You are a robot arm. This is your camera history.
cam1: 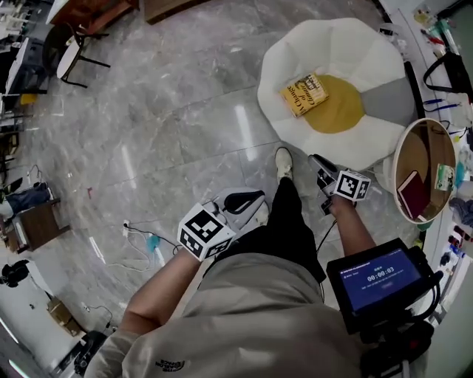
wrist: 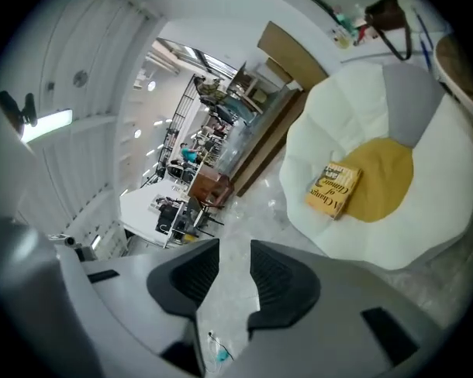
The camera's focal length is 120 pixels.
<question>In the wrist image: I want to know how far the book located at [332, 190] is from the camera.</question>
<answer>Around 0.416 m.</answer>
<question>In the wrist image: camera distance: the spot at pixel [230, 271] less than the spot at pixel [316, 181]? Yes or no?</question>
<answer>No</answer>
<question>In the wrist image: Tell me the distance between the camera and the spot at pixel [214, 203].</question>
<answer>2.391 m, roughly.</answer>
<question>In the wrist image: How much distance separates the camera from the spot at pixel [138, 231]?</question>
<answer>That's 3.455 m.</answer>
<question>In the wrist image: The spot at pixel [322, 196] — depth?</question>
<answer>The camera is 0.443 m from the spot at pixel [322, 196].</answer>
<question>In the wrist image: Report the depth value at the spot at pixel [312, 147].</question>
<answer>0.550 m, roughly.</answer>
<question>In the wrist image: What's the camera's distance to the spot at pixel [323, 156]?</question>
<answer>0.522 m.</answer>
